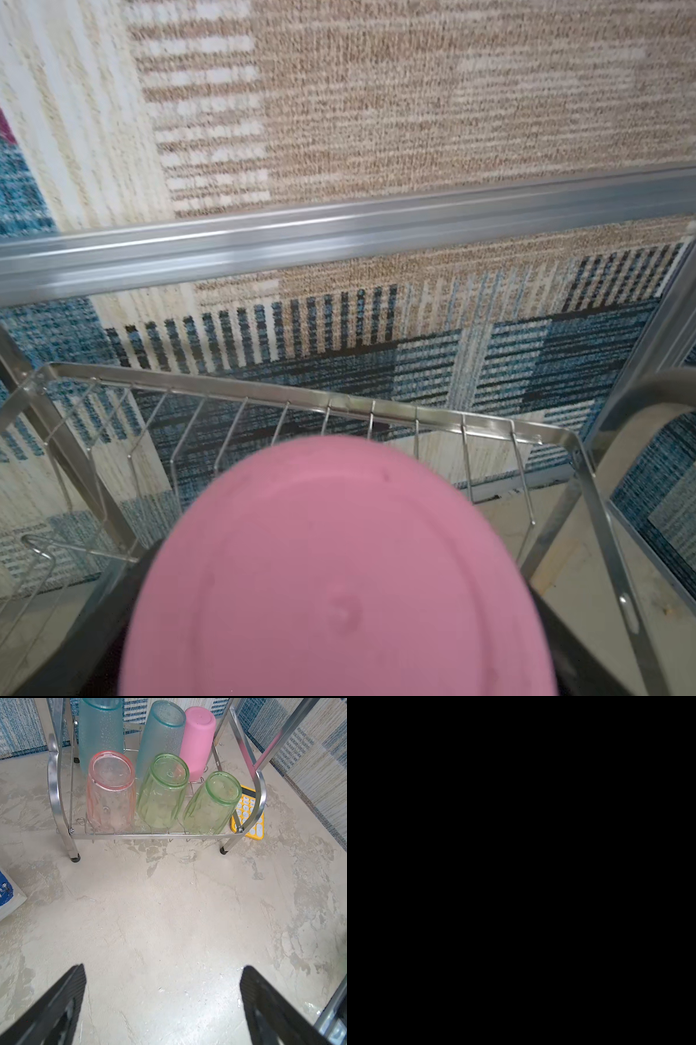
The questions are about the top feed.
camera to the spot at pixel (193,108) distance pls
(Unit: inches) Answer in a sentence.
Seen from the camera, the spot at pixel (193,108) lies at a depth of 8.9 in.
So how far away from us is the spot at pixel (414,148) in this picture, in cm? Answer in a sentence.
Looking through the camera, the spot at pixel (414,148) is about 27.9 cm away.
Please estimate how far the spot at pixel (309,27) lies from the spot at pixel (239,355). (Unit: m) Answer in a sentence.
In the real scene, the spot at pixel (309,27) and the spot at pixel (239,355) are separated by 0.233 m, point to point.
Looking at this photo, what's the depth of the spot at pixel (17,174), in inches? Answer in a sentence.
The spot at pixel (17,174) appears at a camera distance of 8.6 in.
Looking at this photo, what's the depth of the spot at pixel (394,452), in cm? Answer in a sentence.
The spot at pixel (394,452) appears at a camera distance of 7.6 cm.
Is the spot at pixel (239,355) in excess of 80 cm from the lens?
no
